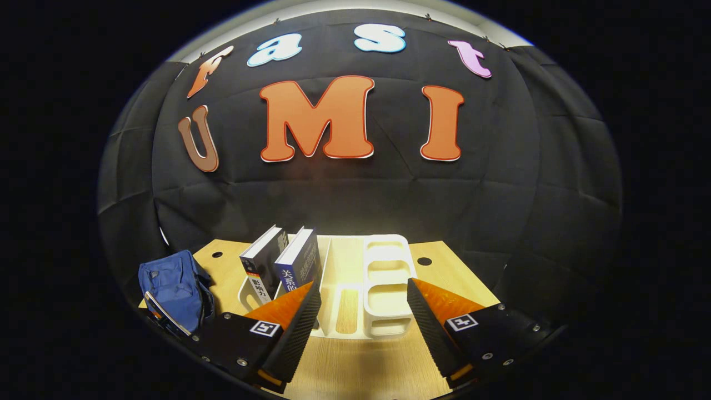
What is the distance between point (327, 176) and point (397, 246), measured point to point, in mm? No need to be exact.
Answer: 311 mm
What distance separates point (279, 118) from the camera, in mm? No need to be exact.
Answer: 436 mm
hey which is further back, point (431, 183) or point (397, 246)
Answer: point (431, 183)
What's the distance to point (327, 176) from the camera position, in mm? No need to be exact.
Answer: 531 mm
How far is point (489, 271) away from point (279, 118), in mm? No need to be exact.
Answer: 1145 mm
